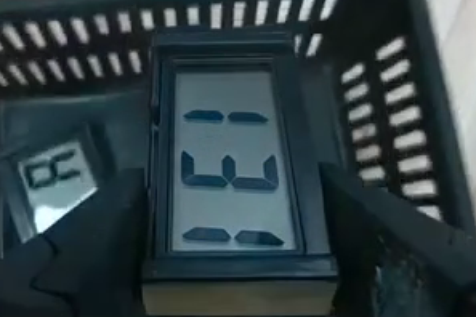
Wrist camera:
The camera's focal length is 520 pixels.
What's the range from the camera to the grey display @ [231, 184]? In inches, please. 3.8in
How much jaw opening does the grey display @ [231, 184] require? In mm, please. 21mm
